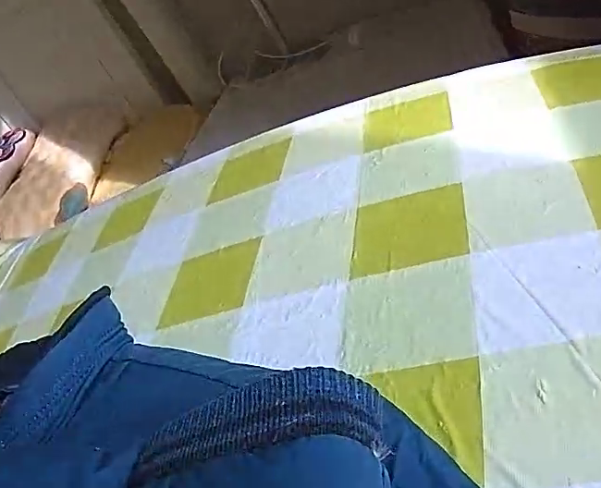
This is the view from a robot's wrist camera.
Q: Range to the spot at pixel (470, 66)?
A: About 717 mm
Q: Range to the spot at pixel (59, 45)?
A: About 1115 mm
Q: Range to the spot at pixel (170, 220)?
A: About 400 mm
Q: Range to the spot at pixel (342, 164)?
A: About 346 mm
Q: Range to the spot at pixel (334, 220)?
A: About 303 mm
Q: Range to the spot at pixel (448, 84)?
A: About 372 mm
